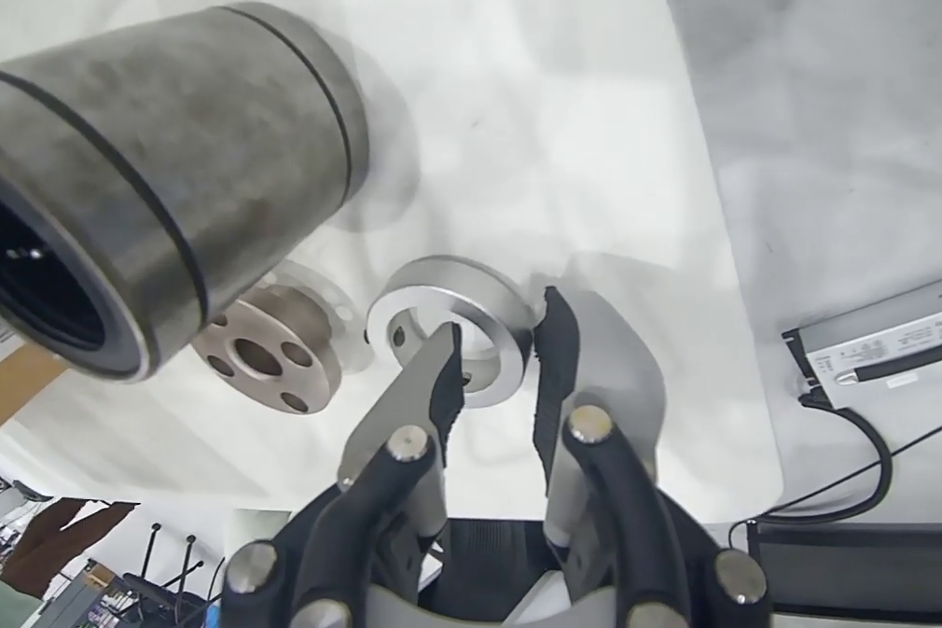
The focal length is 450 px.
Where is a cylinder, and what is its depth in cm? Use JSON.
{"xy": [159, 161], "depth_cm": 6.2}
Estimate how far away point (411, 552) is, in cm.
8.0
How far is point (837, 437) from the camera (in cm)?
84.5
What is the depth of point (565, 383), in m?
0.098
